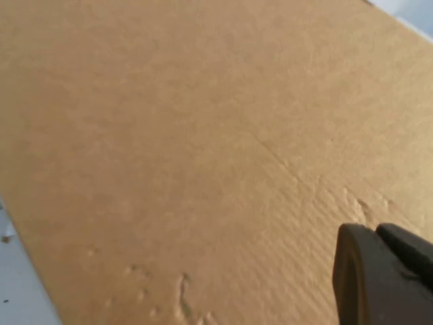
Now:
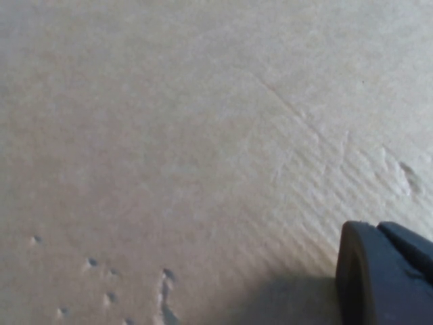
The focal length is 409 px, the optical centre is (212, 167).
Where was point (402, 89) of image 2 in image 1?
[362, 145]
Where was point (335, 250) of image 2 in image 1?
[307, 262]
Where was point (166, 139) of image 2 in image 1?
[184, 181]
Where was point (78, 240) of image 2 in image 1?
[123, 251]
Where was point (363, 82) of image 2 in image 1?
[332, 140]
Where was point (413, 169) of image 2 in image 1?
[367, 204]
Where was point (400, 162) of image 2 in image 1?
[358, 199]
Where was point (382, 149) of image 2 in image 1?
[344, 189]
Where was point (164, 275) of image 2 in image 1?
[182, 277]
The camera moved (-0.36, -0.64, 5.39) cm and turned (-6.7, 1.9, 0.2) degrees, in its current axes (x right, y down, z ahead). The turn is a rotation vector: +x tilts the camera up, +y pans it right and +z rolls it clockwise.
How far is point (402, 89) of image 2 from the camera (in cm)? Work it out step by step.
In image 1: (362, 145)
Lens distortion: small
Corrected for the turn = (362, 145) rotated by (6.7, -1.9, -0.2) degrees = (348, 97)
Shift in x = 348 − 402 = -54 px
Pixels from centre = 348 − 212 = 136 px
Depth = (focal length × move right − pixels from centre × move ahead) / shift = (409 × (-0.36) − 136 × 5.39) / (-54) = (-147.24 − 733.04) / (-54) = -880.28 / (-54) = 16.3 cm
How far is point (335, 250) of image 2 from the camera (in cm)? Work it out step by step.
In image 1: (307, 262)
Lens distortion: small
Corrected for the turn = (307, 262) rotated by (6.7, -1.9, -0.2) degrees = (291, 212)
Shift in x = 291 − 335 = -44 px
Pixels from centre = 291 − 212 = 79 px
Depth = (focal length × move right − pixels from centre × move ahead) / shift = (409 × (-0.36) − 79 × 5.39) / (-44) = (-147.24 − 425.81) / (-44) = -573.05 / (-44) = 13.0 cm
